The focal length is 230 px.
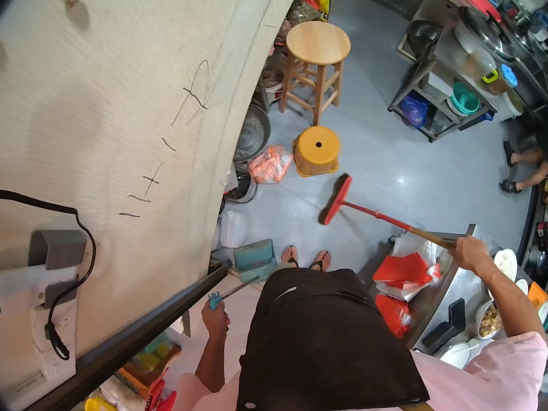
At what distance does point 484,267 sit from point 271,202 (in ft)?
4.114

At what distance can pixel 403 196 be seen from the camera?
4.534 feet

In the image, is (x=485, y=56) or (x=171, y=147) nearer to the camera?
(x=171, y=147)

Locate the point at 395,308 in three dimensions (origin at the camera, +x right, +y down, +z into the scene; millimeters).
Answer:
(504, 438, 807)

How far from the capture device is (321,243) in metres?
1.406

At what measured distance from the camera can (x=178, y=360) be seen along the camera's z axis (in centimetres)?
140.0

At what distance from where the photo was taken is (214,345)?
0.503 meters

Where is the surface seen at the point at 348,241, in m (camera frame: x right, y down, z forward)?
(0.473, 0.228, 1.406)

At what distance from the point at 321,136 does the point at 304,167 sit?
217mm

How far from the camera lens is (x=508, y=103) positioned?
38.76 inches

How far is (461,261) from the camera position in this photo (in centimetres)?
38.6

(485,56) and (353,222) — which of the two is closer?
(485,56)

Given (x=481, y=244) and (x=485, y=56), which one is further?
(x=485, y=56)

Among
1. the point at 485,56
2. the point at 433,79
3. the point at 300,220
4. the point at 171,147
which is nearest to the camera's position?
the point at 171,147

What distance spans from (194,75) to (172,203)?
25.5 cm

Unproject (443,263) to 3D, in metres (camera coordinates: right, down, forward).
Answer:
(0.678, 0.236, 0.723)

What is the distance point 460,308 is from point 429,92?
112.4 centimetres

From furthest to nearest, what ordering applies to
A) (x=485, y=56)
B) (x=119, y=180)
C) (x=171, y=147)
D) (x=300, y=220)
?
(x=300, y=220) > (x=485, y=56) > (x=171, y=147) > (x=119, y=180)

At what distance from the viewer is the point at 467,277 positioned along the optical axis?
61.5cm

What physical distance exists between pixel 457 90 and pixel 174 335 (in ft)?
8.244

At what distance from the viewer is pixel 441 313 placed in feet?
1.963

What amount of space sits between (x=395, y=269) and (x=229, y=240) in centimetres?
82.7

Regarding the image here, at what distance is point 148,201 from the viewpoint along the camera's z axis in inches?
13.75
